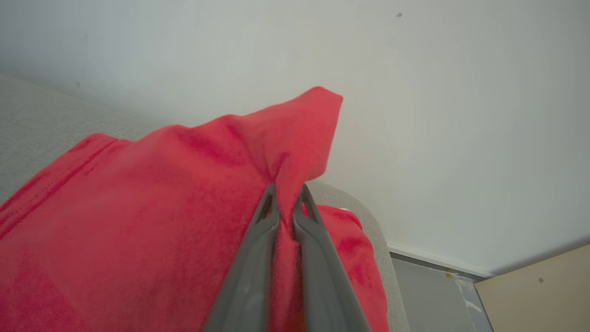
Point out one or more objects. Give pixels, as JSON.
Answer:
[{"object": "garment", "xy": [184, 207]}]

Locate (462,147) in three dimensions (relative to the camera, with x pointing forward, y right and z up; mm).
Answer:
(408, 302, 64)

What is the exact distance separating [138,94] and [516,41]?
56.2cm

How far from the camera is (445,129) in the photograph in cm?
38.4

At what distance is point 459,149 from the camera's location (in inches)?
16.19

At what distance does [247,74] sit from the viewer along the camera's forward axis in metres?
0.337

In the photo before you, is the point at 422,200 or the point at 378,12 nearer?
the point at 378,12

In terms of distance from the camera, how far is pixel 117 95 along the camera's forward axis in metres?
0.370

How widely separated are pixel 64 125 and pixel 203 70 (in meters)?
0.190

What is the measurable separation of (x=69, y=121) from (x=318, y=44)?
11.85 inches

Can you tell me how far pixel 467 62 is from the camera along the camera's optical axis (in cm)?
30.8

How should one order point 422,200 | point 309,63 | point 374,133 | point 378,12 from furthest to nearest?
point 422,200 > point 374,133 > point 309,63 > point 378,12

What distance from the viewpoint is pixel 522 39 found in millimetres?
283

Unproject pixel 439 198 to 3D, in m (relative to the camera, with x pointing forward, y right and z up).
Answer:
(0.521, 0.333, -0.035)

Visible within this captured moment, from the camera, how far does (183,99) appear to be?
0.370m

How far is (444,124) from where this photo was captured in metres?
0.378

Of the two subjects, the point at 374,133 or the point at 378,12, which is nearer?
the point at 378,12

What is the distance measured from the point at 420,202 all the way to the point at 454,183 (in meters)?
0.084
